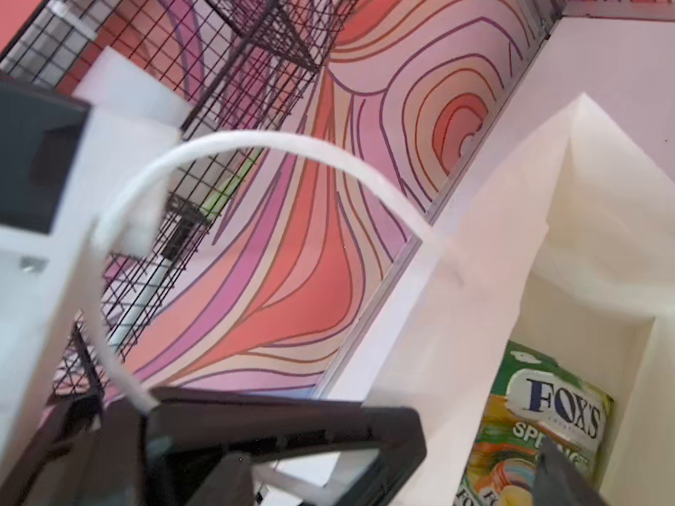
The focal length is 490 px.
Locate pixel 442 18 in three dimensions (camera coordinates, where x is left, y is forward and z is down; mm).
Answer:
(-119, 523, -251)

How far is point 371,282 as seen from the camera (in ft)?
2.02

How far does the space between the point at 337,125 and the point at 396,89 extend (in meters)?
0.08

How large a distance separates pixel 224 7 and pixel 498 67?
0.37m

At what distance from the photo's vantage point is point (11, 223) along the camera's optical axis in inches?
4.33

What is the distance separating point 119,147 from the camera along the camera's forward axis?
115mm

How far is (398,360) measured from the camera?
164 millimetres

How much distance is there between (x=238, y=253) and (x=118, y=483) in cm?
41.1

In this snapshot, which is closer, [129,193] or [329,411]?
[129,193]

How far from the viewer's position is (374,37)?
489 mm

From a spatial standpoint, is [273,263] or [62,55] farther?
[273,263]

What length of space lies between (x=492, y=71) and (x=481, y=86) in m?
0.02

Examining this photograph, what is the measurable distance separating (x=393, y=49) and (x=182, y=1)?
0.22 m

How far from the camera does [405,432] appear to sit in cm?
15.6

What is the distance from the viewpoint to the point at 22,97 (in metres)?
0.11

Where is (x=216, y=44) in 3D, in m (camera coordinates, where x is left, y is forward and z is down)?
(0.100, 0.403, -0.165)

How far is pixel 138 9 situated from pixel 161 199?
301mm

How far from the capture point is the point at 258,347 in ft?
1.85

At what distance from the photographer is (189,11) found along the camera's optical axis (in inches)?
14.78

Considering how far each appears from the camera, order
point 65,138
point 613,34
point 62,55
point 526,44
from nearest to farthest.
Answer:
point 65,138 < point 62,55 < point 613,34 < point 526,44

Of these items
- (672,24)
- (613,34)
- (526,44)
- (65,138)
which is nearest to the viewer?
(65,138)

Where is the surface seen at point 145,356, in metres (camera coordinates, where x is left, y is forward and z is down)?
(0.181, 0.498, 0.089)

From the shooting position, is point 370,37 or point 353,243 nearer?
point 370,37
